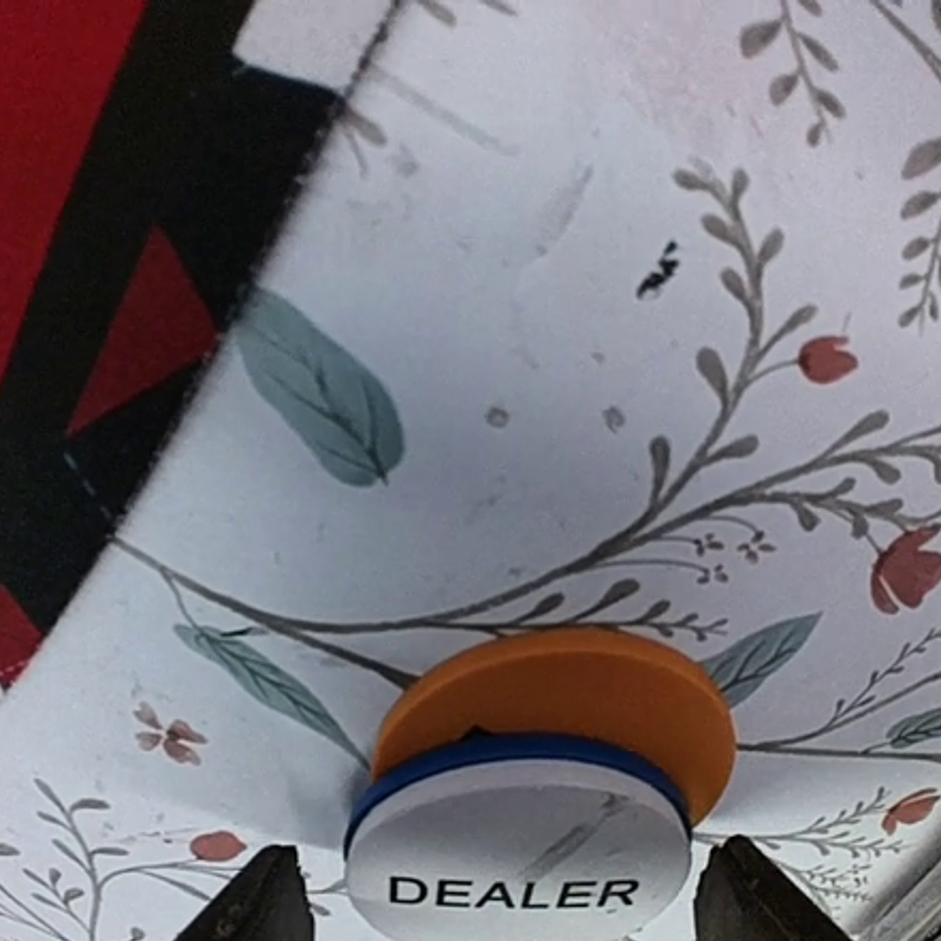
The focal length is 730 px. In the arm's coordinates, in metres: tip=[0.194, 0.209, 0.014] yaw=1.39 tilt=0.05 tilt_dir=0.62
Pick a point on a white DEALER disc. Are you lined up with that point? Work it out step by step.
White DEALER disc: pixel (525, 858)
Spot straight below the gripper: (504, 879)
Offset right in the image ≈ 0.002 m
Offset up in the image ≈ 0.011 m
Image right, in the arm's axes = (cos(yaw), sin(yaw)) = (cos(1.39), sin(1.39)) = (0.180, 0.984)
Image up, in the arm's axes = (-sin(yaw), cos(yaw)) = (-0.984, 0.180)
Move = offset right × image right + offset up × image up = 0.002 × (0.180, 0.984) + 0.011 × (-0.984, 0.180) = (-0.010, 0.004) m
New position = tip + move = (0.194, 0.209) + (-0.010, 0.004) = (0.184, 0.213) m
Length of the move = √((-0.010)² + 0.004²) = 0.011 m
Lined up (within 0.02 m)? 0.011 < 0.02, so yes
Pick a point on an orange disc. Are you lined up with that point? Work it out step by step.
Orange disc: pixel (626, 692)
Spot straight below the gripper: (504, 879)
Offset right in the image ≈ 0.015 m
Offset up in the image ≈ 0.031 m
Image right, in the arm's axes = (cos(yaw), sin(yaw)) = (cos(1.39), sin(1.39)) = (0.180, 0.984)
Image up, in the arm's axes = (-sin(yaw), cos(yaw)) = (-0.984, 0.180)
Move = offset right × image right + offset up × image up = 0.015 × (0.180, 0.984) + 0.031 × (-0.984, 0.180) = (-0.028, 0.020) m
New position = tip + move = (0.194, 0.209) + (-0.028, 0.020) = (0.166, 0.229) m
Length of the move = √((-0.028)² + 0.020²) = 0.034 m
Lined up (within 0.02 m)? 0.034 ≥ 0.02, so no
